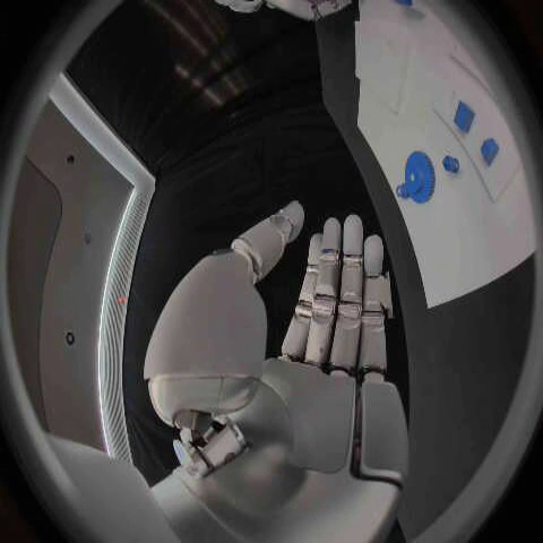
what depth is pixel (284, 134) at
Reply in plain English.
The camera is 78.1 cm from pixel (284, 134).
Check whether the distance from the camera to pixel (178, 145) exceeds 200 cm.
no
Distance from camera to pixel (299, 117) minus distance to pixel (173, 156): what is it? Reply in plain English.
-37.2 cm, approximately.
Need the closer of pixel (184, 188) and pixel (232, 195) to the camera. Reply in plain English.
The closer one is pixel (232, 195).
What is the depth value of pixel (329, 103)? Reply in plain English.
I'd estimate 43.7 cm.
